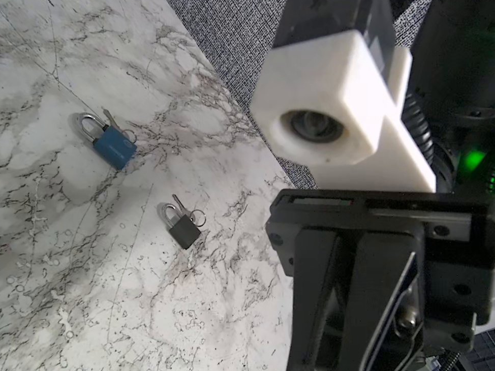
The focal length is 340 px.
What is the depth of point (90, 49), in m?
0.417
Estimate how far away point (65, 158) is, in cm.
32.2
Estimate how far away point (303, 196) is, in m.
0.174
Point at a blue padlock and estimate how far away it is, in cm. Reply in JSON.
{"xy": [112, 144], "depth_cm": 35.5}
